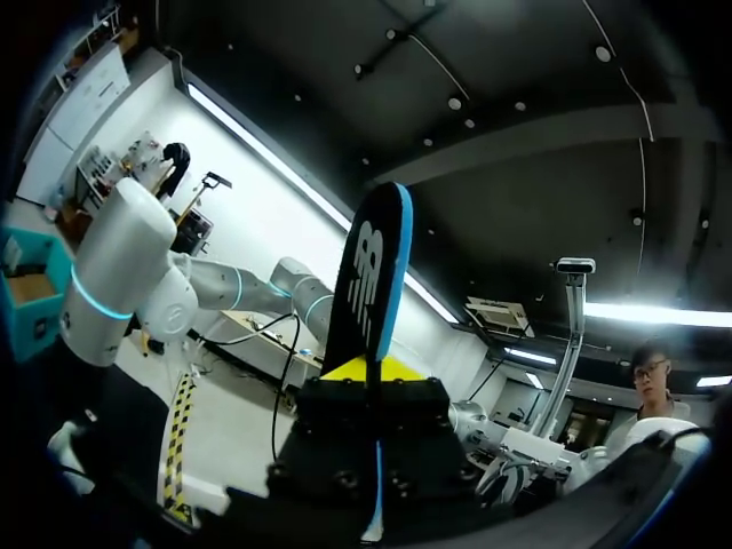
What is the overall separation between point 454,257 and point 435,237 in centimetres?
53.8

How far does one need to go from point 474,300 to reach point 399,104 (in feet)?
10.08

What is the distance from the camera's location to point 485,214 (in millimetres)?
2712

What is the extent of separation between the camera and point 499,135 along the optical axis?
1463 millimetres

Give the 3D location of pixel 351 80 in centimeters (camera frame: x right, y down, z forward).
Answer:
(-20.9, -201.6, 199.0)

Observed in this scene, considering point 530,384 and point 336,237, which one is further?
point 530,384

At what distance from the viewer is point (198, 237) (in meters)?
2.14

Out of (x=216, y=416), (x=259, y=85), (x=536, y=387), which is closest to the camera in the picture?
(x=216, y=416)

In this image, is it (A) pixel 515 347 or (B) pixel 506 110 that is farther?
(A) pixel 515 347

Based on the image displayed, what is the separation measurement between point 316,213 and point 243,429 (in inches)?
109.77

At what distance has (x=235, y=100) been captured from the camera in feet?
7.21

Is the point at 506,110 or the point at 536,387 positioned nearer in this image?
the point at 506,110

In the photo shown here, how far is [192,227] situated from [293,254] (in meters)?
1.38

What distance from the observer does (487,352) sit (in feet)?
17.48

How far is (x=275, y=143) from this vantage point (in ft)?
8.31

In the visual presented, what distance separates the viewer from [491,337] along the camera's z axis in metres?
4.68

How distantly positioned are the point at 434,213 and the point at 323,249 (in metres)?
1.66

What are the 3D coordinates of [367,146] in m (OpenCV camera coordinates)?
(-0.046, -1.593, 2.858)

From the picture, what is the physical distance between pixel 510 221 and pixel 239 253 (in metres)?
3.36

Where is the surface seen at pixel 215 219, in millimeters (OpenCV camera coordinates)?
(-1948, -630, 2518)

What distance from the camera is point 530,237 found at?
2.51 meters

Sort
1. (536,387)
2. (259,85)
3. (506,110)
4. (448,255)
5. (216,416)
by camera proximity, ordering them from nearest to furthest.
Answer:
1. (506,110)
2. (216,416)
3. (259,85)
4. (448,255)
5. (536,387)

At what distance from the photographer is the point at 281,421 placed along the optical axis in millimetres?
2137
